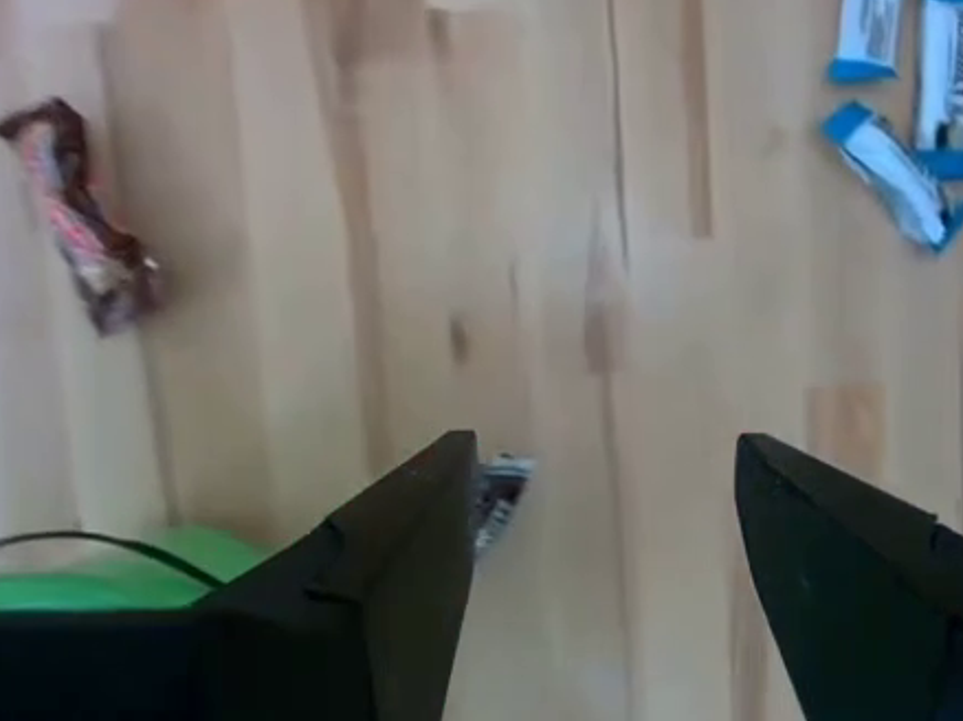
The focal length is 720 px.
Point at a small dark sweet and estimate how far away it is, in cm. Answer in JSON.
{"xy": [42, 130], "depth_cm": 29.0}
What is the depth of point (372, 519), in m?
0.074
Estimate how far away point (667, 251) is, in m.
0.347
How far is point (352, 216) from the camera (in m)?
0.328
